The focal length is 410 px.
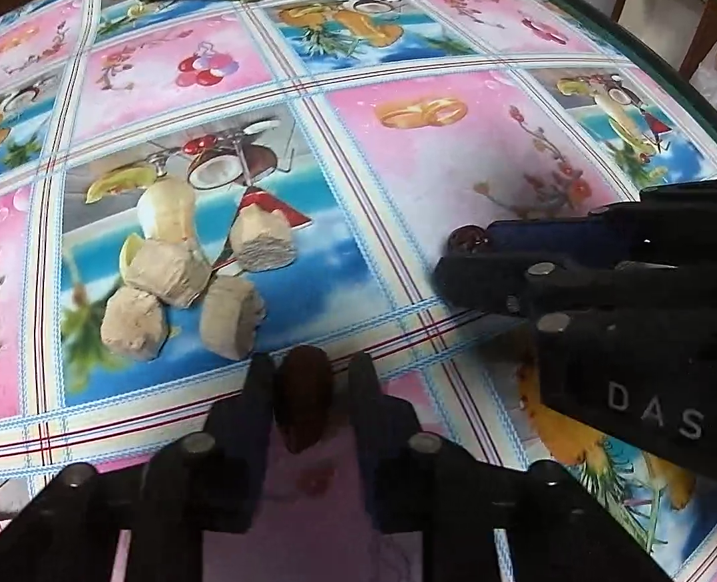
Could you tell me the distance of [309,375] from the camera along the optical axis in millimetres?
114

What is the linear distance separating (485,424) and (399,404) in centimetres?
4.2

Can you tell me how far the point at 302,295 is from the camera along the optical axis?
14.0cm

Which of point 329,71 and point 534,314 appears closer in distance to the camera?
point 534,314

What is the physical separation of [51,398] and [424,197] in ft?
0.538

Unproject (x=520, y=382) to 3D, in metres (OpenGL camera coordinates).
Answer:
(0.055, -0.031, -0.130)

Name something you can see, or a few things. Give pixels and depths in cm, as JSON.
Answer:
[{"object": "fruit-print oilcloth", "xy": [450, 154], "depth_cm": 17.9}]

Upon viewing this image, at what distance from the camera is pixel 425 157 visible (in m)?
0.177

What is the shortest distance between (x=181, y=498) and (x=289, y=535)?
53mm

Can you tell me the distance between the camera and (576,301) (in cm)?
8.5

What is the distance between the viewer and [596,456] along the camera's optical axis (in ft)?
0.384

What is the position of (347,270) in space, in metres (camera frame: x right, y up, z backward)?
(-0.004, 0.007, -0.146)

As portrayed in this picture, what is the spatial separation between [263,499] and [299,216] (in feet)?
0.337

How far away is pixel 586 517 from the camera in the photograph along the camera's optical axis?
5.9 cm

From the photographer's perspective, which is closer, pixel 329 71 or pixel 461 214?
pixel 461 214

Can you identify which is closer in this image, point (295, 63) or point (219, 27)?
point (295, 63)

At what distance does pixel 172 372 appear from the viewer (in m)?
0.122

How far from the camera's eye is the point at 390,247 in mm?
152
